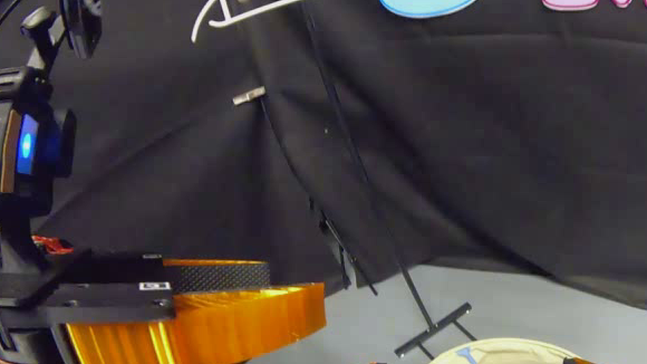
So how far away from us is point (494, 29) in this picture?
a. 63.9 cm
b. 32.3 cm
a
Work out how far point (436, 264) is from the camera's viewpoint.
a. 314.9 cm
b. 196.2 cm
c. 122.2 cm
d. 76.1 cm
c
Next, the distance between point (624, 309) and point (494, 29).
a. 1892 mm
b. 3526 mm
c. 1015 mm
c
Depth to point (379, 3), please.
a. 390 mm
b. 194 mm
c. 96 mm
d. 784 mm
d
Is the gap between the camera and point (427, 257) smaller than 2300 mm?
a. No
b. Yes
b
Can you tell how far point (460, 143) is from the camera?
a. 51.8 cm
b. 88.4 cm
b
